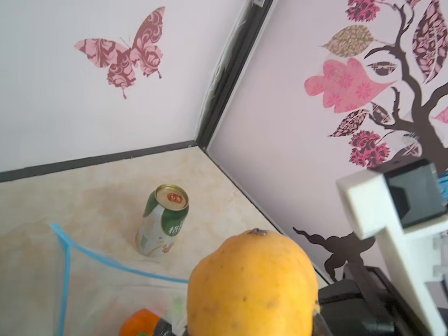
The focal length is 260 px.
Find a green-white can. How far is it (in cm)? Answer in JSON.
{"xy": [162, 222], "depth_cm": 40.6}
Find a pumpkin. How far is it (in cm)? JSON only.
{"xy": [250, 303], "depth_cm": 7.1}
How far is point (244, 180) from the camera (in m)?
0.79
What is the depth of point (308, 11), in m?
0.59
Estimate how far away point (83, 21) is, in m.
0.42
